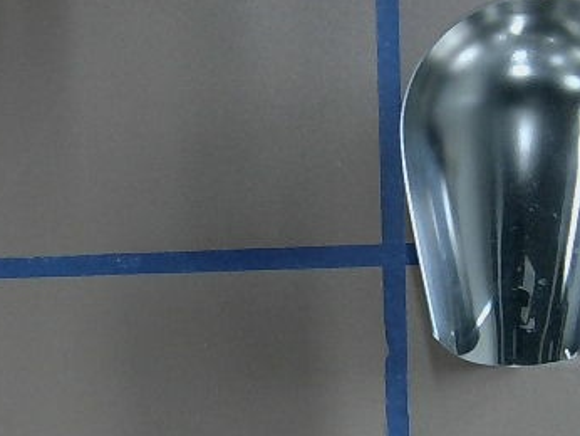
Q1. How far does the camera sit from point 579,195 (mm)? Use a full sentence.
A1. The z-distance from the camera to point 579,195 is 306 mm.

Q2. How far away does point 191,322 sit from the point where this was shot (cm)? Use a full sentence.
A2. The z-distance from the camera to point 191,322 is 35.1 cm.

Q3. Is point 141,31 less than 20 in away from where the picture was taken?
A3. yes

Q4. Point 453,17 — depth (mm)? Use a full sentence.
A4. Looking through the camera, point 453,17 is about 351 mm away.

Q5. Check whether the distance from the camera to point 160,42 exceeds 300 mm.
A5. yes

